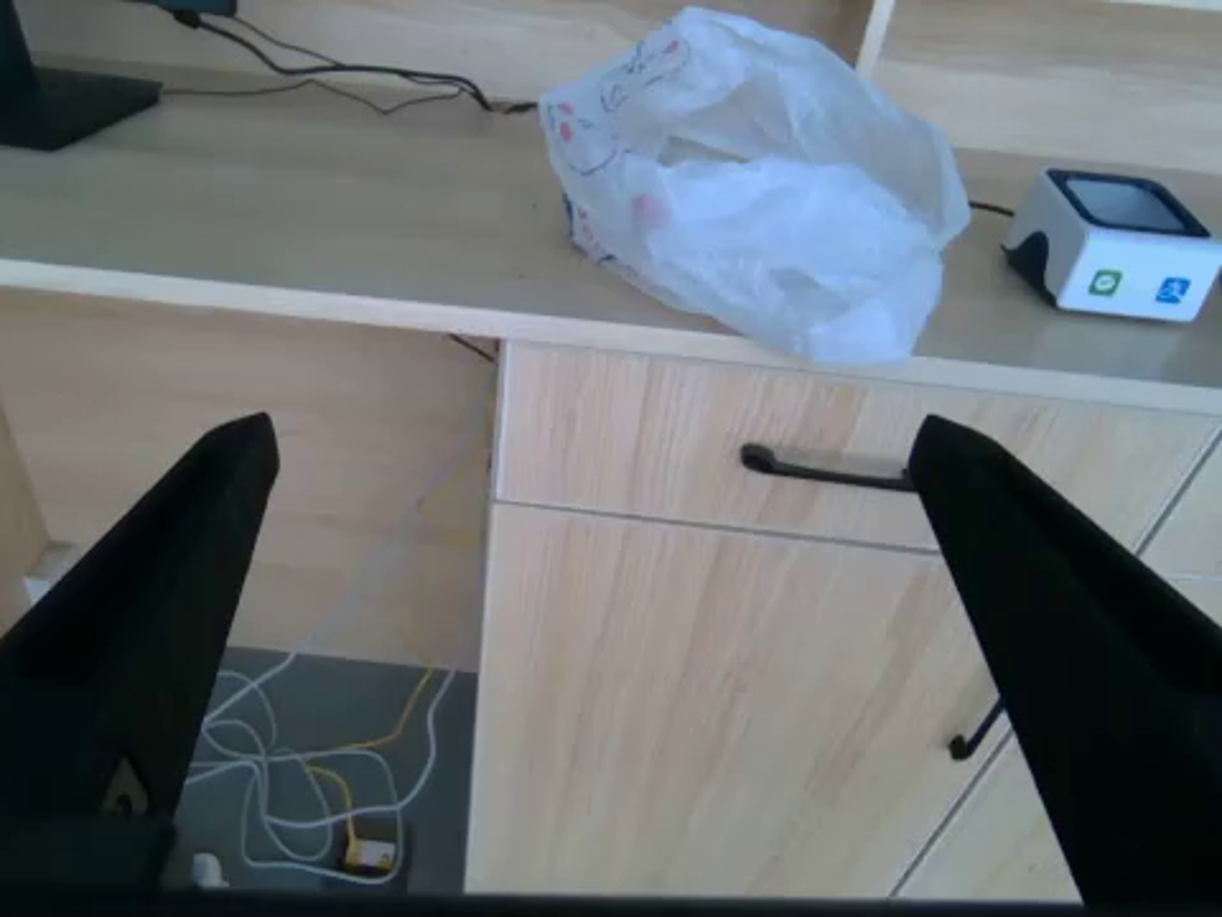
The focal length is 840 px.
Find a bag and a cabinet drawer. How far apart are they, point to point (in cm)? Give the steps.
Bag: pixel (762, 189), depth ≈ 44.6 cm
Cabinet drawer: pixel (627, 429), depth ≈ 54.3 cm
Offset in the image plane ≈ 13.7 cm
Depth offset = 54.3 - 44.6 = 9.7 cm
Total distance = sqrt(offset in the image plane^2 + depth offset^2) = sqrt(13.7^2 + 9.7^2) = 16.8 cm
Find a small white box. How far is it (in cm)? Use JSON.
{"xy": [1108, 245], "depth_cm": 54.7}
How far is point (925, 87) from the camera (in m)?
0.855
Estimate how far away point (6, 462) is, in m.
1.163
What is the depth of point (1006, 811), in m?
0.763
